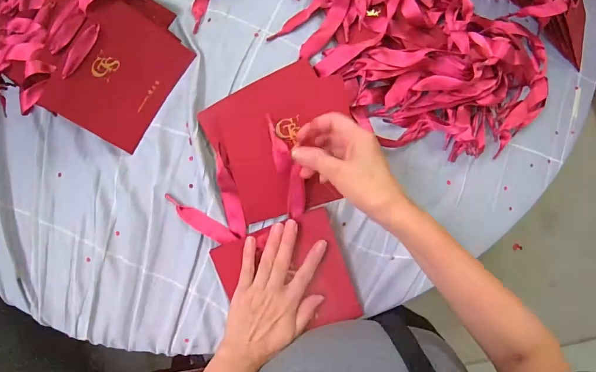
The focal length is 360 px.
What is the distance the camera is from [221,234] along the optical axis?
406mm

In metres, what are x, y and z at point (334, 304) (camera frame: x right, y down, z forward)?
(0.041, 0.139, 0.409)

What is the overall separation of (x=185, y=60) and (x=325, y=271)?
0.31m

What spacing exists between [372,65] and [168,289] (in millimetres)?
351

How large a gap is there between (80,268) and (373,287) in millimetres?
372

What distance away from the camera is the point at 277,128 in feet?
1.28

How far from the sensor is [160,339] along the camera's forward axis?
39.8 cm

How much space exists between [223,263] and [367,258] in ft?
0.56

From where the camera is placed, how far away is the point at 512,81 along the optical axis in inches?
16.85

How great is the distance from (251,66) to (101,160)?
0.692ft

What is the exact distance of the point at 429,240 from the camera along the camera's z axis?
30.1 centimetres

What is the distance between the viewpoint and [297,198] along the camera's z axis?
0.40m

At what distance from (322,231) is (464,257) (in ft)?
0.53

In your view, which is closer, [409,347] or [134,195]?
[409,347]

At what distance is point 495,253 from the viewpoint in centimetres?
125.5

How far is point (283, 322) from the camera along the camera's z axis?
1.244 ft

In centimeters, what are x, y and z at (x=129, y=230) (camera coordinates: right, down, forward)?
(-20.3, 4.5, 40.0)

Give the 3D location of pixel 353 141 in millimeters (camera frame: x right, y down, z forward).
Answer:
(50, -42, 331)

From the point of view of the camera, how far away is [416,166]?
422 millimetres
